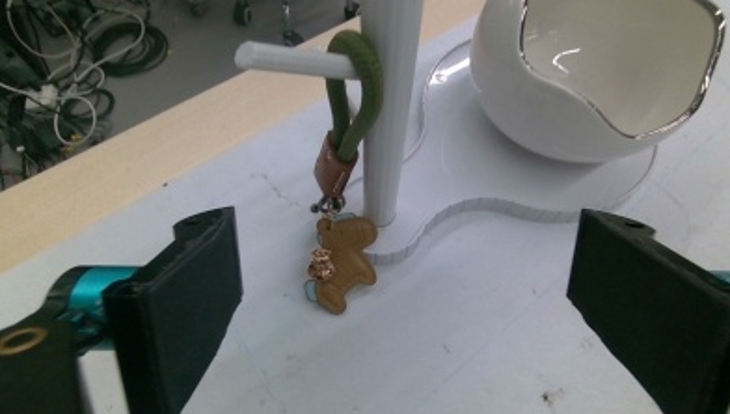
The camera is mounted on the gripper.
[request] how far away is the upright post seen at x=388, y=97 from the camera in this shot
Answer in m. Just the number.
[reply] 0.15
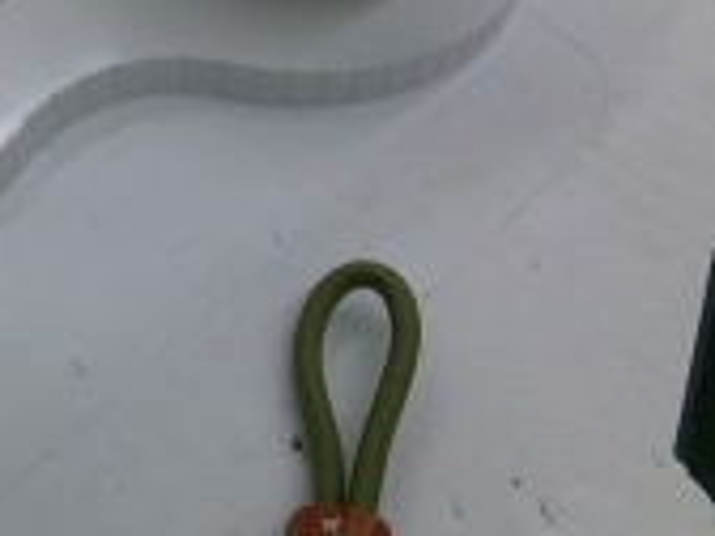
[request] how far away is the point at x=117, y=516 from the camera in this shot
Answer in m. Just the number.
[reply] 0.21
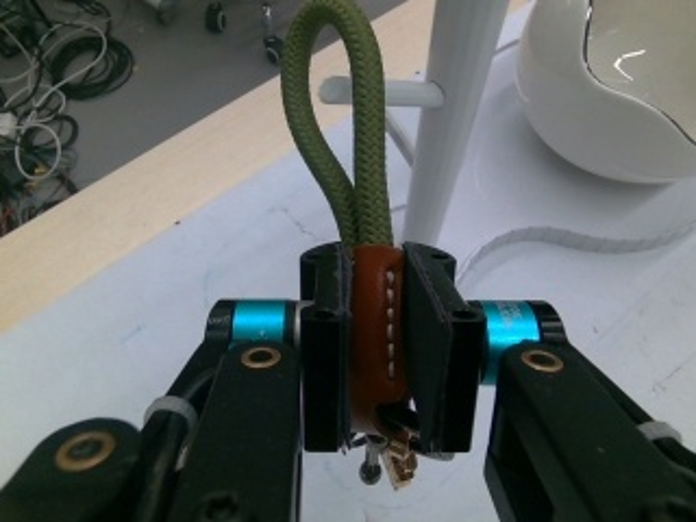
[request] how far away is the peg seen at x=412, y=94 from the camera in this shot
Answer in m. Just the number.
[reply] 0.14
